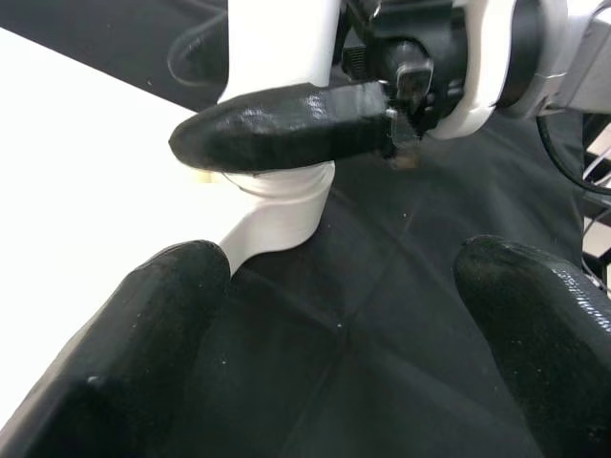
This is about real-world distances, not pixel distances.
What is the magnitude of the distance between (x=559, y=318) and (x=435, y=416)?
0.143m

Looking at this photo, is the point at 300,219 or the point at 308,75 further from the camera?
the point at 300,219

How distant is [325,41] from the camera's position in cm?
12.5

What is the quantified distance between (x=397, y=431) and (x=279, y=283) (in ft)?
0.304

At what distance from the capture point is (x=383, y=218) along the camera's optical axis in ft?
0.818

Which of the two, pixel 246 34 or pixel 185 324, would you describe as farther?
pixel 246 34

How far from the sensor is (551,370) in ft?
0.212

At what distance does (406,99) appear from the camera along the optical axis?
4.71 inches

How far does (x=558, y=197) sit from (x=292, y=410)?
24.6 centimetres

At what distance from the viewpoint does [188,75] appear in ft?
0.525

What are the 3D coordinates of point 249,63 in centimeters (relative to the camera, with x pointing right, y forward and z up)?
(-1.9, 12.8, 5.5)

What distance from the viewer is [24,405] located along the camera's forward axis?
55mm

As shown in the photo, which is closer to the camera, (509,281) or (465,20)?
(509,281)

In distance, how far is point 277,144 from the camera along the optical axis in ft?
0.351

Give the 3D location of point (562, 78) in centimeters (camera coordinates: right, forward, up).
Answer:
(9.6, 14.4, 5.7)

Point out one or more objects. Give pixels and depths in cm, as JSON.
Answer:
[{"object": "corner socket", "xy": [278, 215], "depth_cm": 18.7}]

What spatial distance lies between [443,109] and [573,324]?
9.3cm

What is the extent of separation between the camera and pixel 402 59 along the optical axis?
4.62 inches
